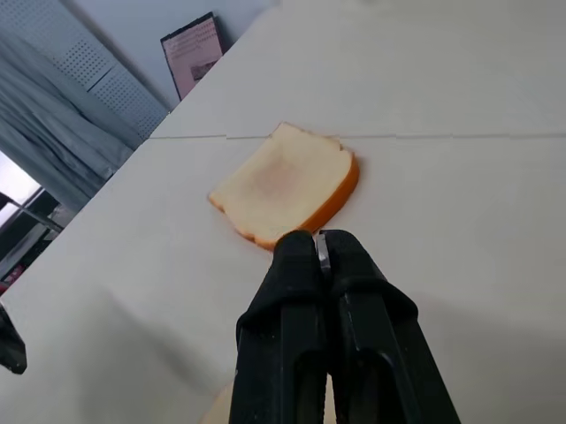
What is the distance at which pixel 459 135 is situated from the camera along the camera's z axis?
0.734 ft

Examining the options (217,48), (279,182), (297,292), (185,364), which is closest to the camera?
(297,292)

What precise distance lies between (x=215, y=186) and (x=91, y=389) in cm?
20.4

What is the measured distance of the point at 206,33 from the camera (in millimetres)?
924

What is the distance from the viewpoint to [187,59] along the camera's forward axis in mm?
1045

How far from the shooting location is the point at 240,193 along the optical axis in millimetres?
301

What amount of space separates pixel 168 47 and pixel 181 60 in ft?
0.253

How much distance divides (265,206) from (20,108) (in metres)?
1.303

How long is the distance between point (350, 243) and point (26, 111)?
4.776 ft

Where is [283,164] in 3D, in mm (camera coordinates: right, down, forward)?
(4, -41, 295)

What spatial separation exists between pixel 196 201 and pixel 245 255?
0.123m

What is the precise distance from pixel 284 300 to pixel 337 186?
183mm

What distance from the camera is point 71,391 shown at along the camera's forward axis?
0.279 metres

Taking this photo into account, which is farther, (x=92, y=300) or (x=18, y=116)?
(x=18, y=116)

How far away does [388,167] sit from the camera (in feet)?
0.788

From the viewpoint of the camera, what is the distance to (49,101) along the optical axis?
1210 millimetres

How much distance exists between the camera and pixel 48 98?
120.9 cm

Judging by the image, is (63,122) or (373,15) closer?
(373,15)

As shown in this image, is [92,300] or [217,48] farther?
[217,48]

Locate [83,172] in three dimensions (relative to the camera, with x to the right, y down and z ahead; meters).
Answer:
(-0.738, -0.158, 1.319)

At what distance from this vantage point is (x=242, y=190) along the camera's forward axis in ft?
0.996

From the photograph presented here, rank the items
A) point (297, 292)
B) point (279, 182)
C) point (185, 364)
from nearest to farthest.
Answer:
point (297, 292) → point (185, 364) → point (279, 182)

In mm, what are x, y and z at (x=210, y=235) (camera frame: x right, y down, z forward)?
(-60, 19, 310)
